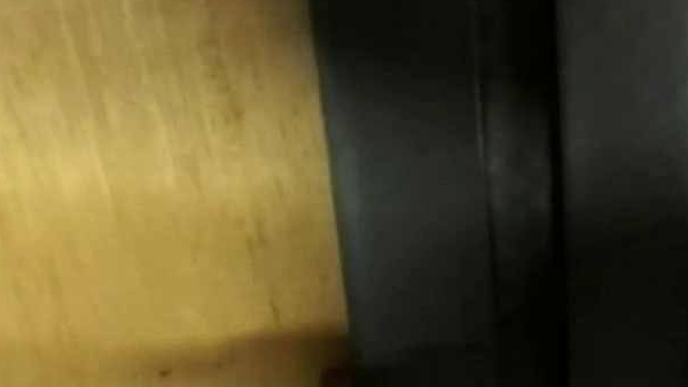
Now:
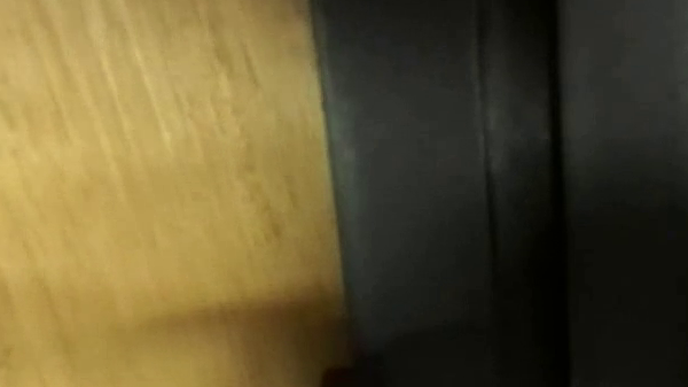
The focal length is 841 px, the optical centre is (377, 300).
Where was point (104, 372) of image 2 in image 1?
[41, 257]
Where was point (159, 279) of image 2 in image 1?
[108, 157]
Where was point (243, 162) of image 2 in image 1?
[206, 34]
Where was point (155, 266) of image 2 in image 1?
[104, 143]
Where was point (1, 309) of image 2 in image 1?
out of view
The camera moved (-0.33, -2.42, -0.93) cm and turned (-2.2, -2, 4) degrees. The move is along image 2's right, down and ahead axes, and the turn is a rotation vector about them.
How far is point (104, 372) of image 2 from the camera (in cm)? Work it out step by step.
In image 1: (41, 257)
Lens distortion: small
Without the rotation = (41, 257) rotated by (2.2, 2, -4) degrees = (71, 248)
Shift in y = 248 − 372 = -124 px
Pixels from centre = 248 − 300 = -52 px
Depth = (focal length × move down − pixels from centre × move ahead) / shift = (841 × (-2.42) − (-52) × (-0.93)) / (-124) = (-2035.22 − 48.36) / (-124) = -2083.58 / (-124) = 16.8 cm
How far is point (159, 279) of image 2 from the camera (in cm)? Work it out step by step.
In image 1: (108, 157)
Lens distortion: small
Without the rotation = (108, 157) rotated by (2.2, 2, -4) degrees = (128, 143)
Shift in y = 143 − 279 = -136 px
Pixels from centre = 143 − 300 = -157 px
Depth = (focal length × move down − pixels from centre × move ahead) / shift = (841 × (-2.42) − (-157) × (-0.93)) / (-136) = (-2035.22 − 146.01) / (-136) = -2181.23 / (-136) = 16.0 cm
